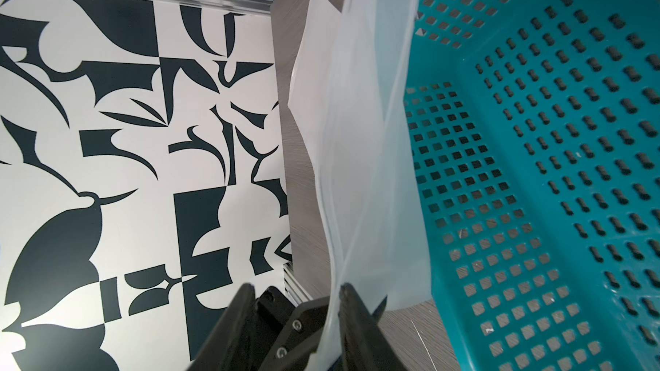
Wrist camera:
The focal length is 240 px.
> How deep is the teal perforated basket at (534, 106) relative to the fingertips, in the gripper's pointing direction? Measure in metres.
roughly 0.125 metres
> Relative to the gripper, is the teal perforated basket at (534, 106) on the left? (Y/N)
N
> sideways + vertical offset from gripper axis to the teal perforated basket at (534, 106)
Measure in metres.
0.180 metres right, 0.034 metres up
